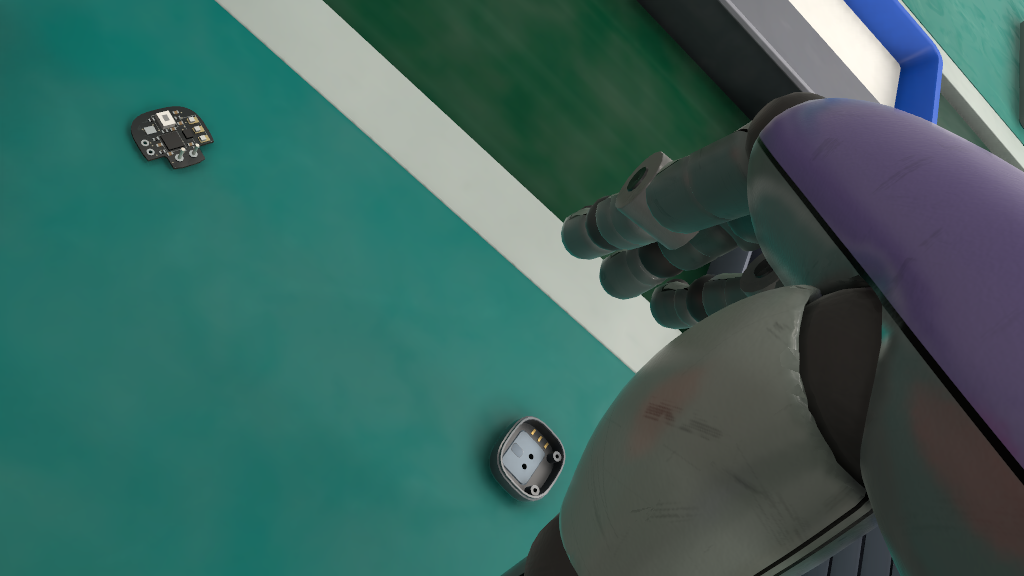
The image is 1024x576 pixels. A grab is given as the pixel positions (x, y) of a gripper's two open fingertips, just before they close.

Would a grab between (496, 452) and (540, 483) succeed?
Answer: No

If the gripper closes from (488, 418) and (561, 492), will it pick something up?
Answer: Yes

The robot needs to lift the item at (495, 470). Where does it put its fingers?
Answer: [[478, 415], [564, 503]]

